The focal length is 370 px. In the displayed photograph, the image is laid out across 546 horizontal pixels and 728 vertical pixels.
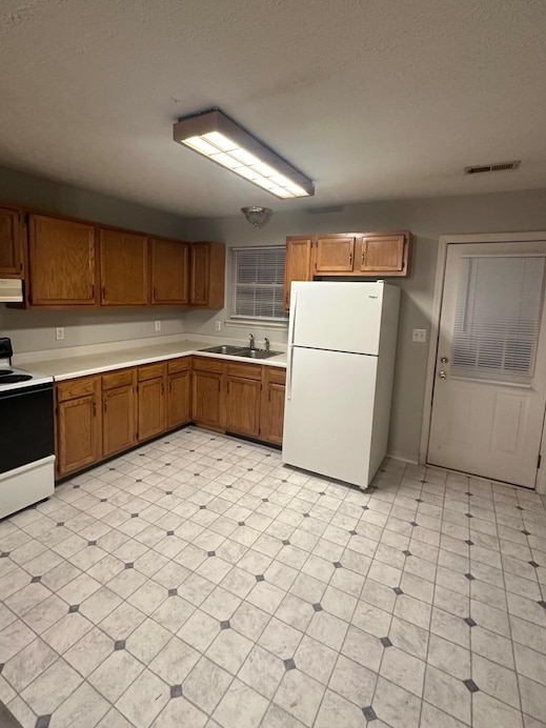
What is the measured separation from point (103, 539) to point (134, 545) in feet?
0.72

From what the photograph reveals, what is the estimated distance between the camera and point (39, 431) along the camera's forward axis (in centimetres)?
261

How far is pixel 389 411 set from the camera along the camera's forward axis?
12.0 ft

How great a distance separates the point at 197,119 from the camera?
1682 millimetres

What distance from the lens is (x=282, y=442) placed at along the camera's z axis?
3.62 m

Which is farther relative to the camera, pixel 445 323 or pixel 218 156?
pixel 445 323

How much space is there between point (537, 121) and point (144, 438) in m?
3.69

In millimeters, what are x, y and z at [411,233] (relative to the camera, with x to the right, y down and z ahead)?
(1250, -1208, 3313)

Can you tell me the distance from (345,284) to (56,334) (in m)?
2.63

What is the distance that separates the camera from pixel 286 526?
265 cm

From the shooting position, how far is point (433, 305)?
3.37m

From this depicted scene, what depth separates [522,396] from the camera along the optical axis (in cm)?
322

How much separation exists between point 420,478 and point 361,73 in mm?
3125

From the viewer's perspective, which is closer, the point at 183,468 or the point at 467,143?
the point at 467,143

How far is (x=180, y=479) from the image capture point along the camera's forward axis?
10.3 ft

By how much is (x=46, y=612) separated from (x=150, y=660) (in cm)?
61

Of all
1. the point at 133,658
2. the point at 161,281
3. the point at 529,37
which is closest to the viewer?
the point at 529,37

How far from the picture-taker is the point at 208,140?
1.80 meters

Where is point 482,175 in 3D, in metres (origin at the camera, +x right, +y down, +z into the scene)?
(1.46, -1.33, 2.55)

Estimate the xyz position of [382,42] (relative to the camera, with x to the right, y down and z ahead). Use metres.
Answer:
(0.37, -1.10, 1.19)

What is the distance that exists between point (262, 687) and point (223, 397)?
8.56ft

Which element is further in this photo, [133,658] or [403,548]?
[403,548]

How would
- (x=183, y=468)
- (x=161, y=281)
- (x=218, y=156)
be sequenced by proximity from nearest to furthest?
(x=218, y=156), (x=183, y=468), (x=161, y=281)
